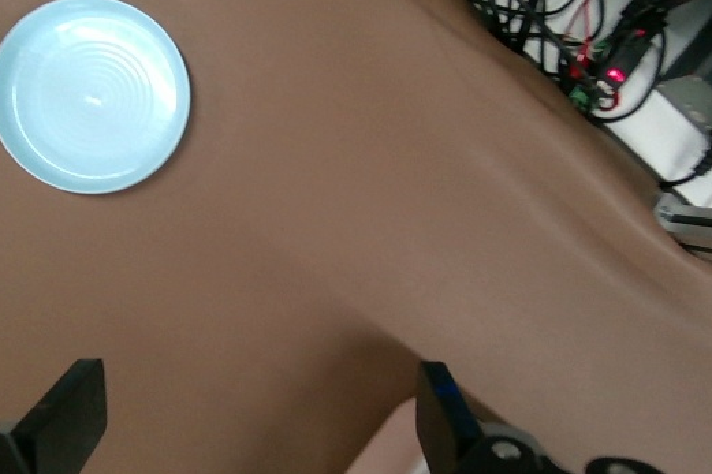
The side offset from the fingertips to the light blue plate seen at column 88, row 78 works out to 18.9 centimetres to the left.
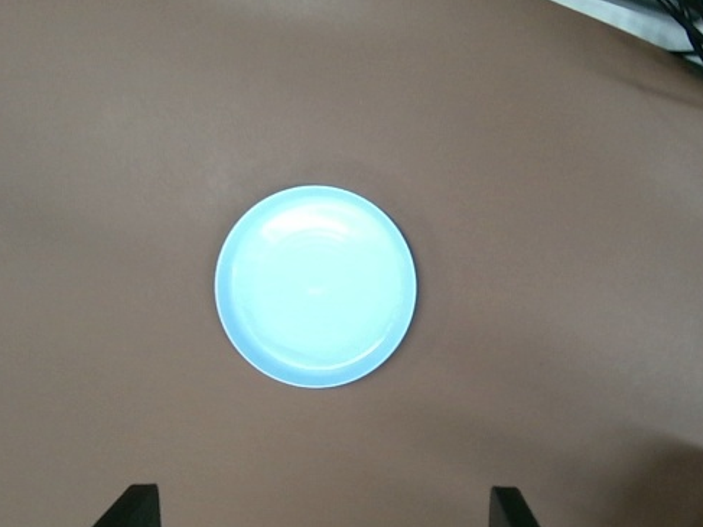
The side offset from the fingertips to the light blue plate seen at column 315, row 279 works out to 3.2 centimetres to the left.
